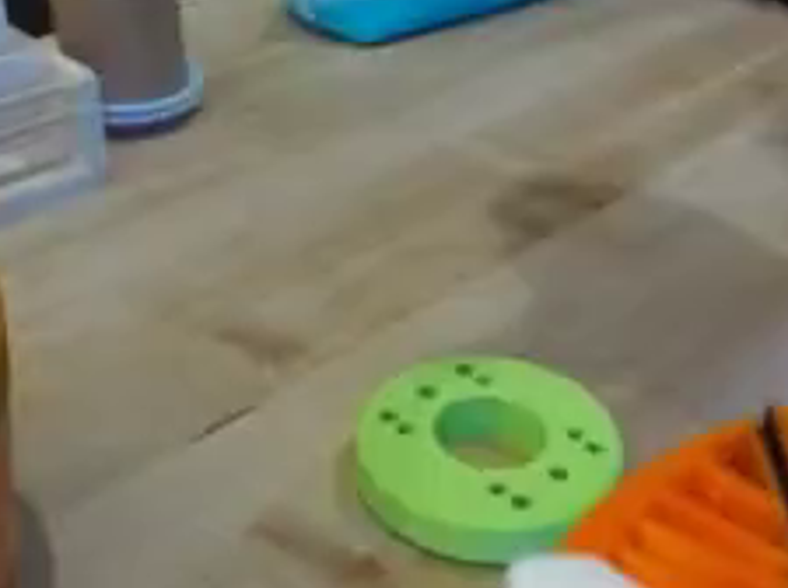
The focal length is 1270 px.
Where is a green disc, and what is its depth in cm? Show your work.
Location: (492, 456)
Endpoints: (355, 460), (621, 460)
Span in pixels = 621 - 355 = 266 px
True span ≈ 8.6 cm
Distance from the camera = focal length * true span / span in pixels = 1270 * 8.6 / 266 = 41.1 cm
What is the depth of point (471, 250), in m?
0.546
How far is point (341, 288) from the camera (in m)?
0.514
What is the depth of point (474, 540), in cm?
38.8
